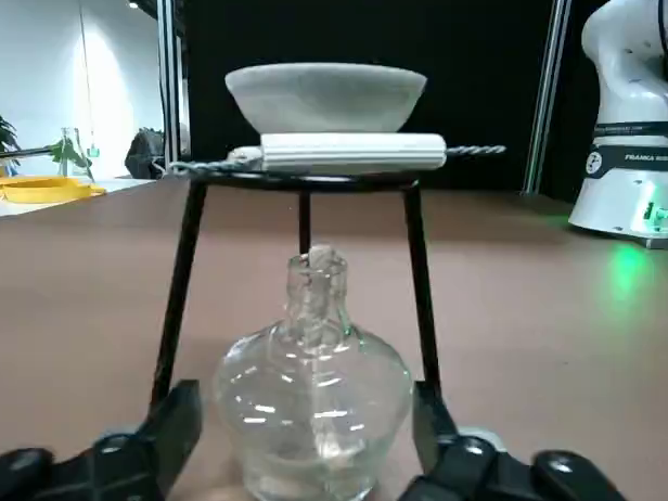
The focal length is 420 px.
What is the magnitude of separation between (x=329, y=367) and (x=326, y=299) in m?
0.024

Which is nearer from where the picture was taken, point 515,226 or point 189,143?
point 515,226

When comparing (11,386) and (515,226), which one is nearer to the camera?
(11,386)

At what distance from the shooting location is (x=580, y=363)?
0.929 feet

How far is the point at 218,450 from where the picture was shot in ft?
0.612

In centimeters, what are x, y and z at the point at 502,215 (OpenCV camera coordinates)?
(35.9, -7.5, 89.7)

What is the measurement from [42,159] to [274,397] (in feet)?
3.829

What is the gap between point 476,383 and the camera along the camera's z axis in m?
0.252

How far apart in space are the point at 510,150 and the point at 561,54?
28.9 centimetres

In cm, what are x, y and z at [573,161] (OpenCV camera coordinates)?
(66.7, -25.0, 117.3)

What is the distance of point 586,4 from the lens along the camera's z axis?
3.738ft

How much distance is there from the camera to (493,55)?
122.1 centimetres

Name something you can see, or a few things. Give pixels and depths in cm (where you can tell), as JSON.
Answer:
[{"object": "white clay triangle", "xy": [350, 150], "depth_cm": 12.2}, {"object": "black tripod", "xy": [181, 281], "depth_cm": 13.8}, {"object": "glass lamp", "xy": [315, 410]}, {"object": "crucible", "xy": [325, 97], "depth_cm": 12.0}]

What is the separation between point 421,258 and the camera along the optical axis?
5.63 inches

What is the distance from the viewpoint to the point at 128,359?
0.846 ft

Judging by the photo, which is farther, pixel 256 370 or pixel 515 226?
pixel 515 226

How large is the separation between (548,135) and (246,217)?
1.006m

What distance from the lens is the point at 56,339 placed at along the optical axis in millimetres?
278
